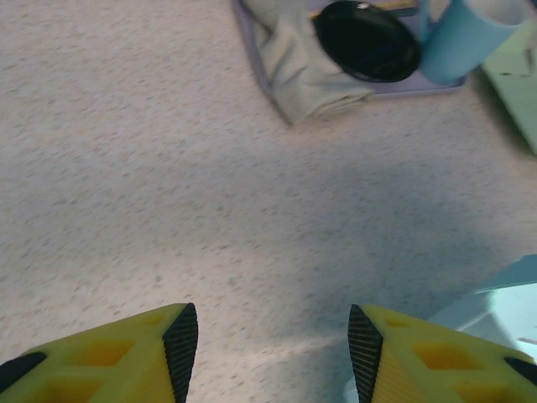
Operator: how much sideways and how much vertical for the gripper to target the blue cup located at (x=472, y=28)
Robot: Right by 22.8 cm and up by 8.0 cm
Operator: how much sideways and how much vertical for the gripper to target the beige cloth located at (x=310, y=86)
Robot: Right by 3.9 cm and up by 2.4 cm
Operator: Checking: how far is the blue cup located at (x=472, y=28) from my camera right now?
Robot: Approximately 37.3 cm
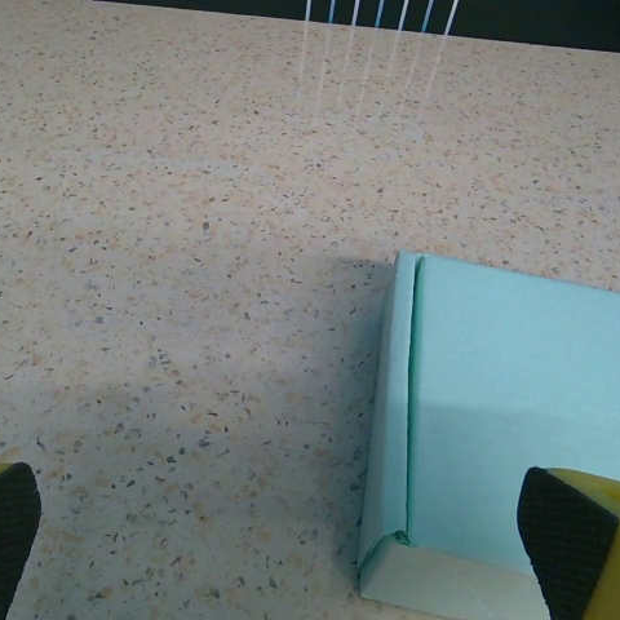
Operator: Checking: how far is the paper box located at (x=510, y=373) from my camera right now?
Robot: Approximately 15.0 cm
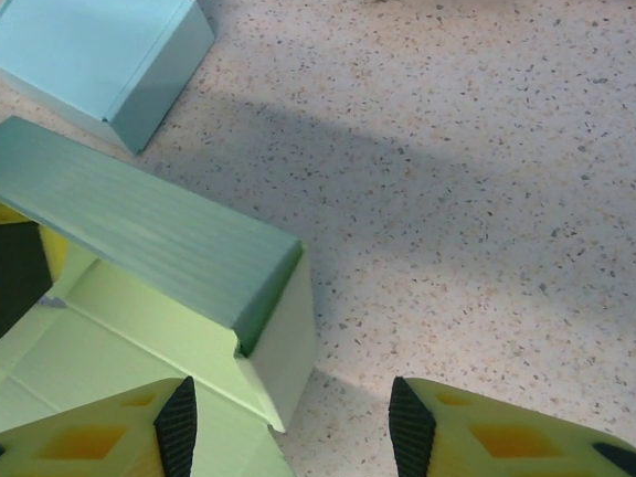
Operator: Checking: how far is the light blue box located at (x=102, y=45) from my camera right now?
Robot: Approximately 29.2 cm
